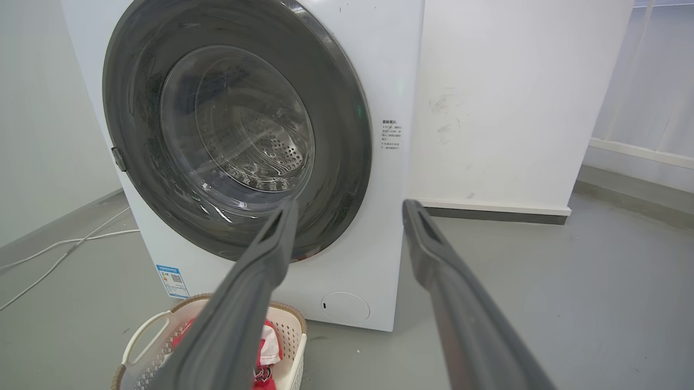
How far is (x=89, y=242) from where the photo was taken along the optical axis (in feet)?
3.311

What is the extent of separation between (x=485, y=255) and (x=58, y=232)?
5.360 ft

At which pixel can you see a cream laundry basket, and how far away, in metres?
[289,330], 0.547 metres

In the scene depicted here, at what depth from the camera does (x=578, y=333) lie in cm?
62.6

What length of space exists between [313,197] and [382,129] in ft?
0.535

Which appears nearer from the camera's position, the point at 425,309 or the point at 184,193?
the point at 184,193

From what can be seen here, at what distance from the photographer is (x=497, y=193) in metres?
1.042

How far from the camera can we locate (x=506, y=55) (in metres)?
0.842

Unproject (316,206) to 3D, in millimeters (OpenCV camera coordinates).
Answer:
(-51, 30, 464)

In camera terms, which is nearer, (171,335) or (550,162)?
(171,335)

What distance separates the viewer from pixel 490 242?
959mm

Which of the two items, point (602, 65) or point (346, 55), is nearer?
point (346, 55)

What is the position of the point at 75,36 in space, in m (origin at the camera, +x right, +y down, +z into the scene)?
(-0.472, -0.265, 0.440)

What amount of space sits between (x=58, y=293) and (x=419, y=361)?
107.0 centimetres

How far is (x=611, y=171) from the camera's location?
1.285 metres

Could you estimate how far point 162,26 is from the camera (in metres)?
0.390

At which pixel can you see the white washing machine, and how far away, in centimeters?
(396, 65), 37.6 centimeters

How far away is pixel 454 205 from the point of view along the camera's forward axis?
3.550 ft

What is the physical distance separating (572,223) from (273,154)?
1.201 m
